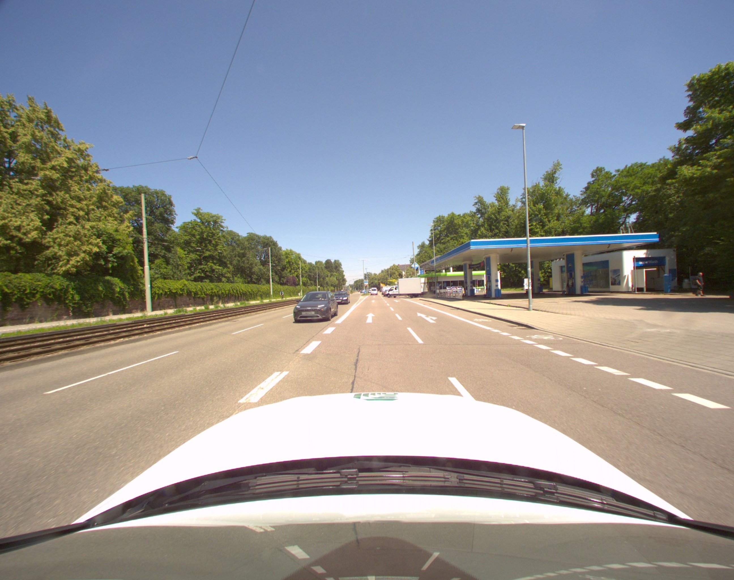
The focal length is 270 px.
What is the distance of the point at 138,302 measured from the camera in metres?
24.4

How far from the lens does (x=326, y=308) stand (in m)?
13.3

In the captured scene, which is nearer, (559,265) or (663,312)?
(663,312)

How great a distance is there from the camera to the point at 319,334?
30.7 feet

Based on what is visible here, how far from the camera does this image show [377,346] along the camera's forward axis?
23.5 ft

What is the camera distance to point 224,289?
38.4m

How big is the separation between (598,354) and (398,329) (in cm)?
573

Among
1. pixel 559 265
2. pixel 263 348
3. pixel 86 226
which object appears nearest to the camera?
pixel 263 348

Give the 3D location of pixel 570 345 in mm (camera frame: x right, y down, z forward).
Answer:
(5213, 1487, 7211)

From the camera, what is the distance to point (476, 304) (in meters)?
21.3

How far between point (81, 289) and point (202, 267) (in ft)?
68.9

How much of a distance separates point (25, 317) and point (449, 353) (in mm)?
24595

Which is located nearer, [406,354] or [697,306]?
[406,354]

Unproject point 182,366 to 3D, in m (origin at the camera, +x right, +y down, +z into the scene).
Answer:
(-4.00, 1.62, 5.79)

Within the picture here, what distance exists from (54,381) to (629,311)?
19.4 meters

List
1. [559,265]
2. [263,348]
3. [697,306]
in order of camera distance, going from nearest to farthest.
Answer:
[263,348] < [697,306] < [559,265]

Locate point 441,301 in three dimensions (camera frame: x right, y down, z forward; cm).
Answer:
(712, 132, 2833)

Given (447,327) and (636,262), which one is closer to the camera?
(447,327)

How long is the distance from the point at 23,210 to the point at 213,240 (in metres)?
31.9

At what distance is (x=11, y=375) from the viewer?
5.78 m

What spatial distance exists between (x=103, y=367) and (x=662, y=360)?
11867mm

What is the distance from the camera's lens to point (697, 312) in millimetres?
11818

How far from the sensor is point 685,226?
2701cm
